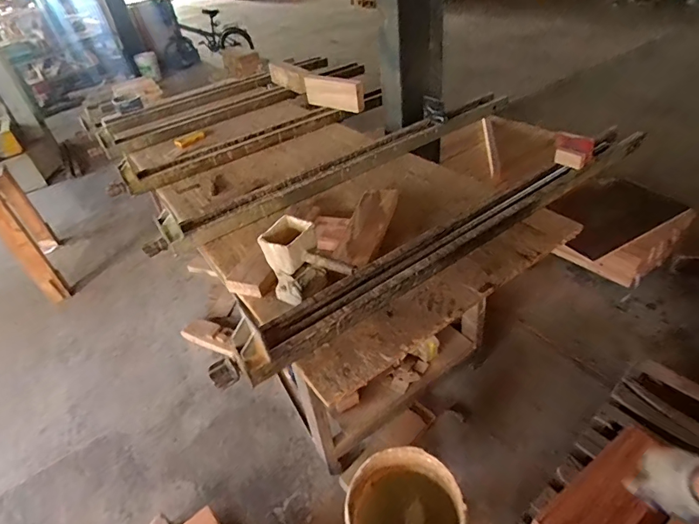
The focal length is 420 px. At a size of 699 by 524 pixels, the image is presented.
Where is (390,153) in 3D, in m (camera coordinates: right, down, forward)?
(0.147, -0.385, 1.490)

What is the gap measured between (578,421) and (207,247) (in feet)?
4.487

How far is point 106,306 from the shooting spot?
2.169 m

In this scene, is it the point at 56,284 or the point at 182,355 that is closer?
the point at 182,355

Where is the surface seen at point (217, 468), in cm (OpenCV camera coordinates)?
(-49.0, 76.9, 155.8)

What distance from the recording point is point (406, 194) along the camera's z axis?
4.224 feet

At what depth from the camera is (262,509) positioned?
1.388 m

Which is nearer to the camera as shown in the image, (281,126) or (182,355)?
(281,126)

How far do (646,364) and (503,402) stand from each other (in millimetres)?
486

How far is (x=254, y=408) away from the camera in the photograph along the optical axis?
5.227ft

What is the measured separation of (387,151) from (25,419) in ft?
5.936

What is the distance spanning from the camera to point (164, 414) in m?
1.675

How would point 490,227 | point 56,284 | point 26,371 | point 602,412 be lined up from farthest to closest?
point 56,284
point 26,371
point 602,412
point 490,227

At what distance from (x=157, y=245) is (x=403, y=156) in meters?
0.861

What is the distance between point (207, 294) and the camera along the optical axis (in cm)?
204.1

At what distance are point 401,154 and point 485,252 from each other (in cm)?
57.5

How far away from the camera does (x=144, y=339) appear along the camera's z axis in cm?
195.8

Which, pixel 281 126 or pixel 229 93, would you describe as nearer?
pixel 281 126

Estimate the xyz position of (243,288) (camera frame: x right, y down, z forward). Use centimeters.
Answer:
(-26.5, 6.7, 104.8)

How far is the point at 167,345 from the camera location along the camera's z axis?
6.218ft

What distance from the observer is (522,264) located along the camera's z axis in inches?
40.15

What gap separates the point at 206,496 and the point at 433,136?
1.477 metres

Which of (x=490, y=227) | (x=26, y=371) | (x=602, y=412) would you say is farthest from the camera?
(x=26, y=371)
